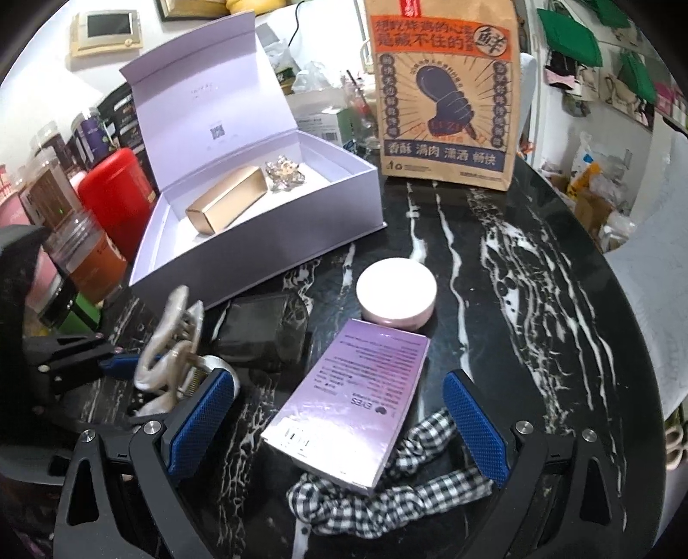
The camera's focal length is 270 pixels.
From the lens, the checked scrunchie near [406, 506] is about eighty-two millimetres away.
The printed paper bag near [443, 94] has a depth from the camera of one hundred ninety-three millimetres.
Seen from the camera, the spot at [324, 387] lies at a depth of one hundred sixteen millimetres.
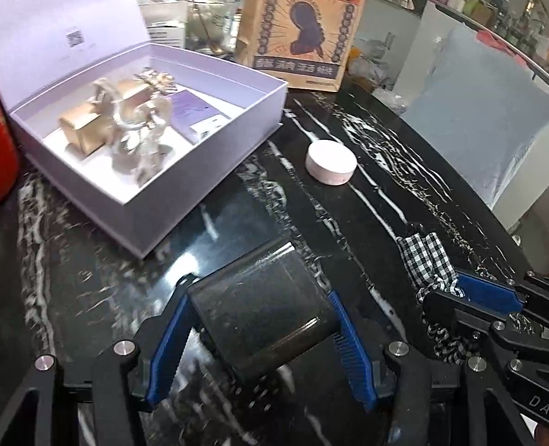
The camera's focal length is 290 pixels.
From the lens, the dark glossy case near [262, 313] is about ninety-five millimetres away.
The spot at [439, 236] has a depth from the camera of two hundred sixty-five millimetres.
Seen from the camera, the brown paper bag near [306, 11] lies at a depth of two hundred ninety-eight millimetres.
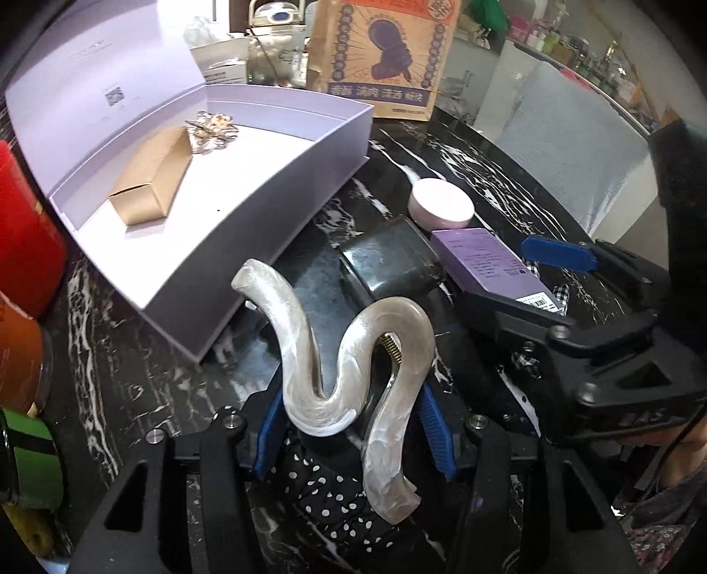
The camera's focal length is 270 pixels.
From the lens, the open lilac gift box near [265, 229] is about one hundred thirty-nine millimetres away.
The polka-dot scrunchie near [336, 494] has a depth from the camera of one hundred five millimetres.
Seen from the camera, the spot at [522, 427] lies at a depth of one hundred twenty-eight millimetres.
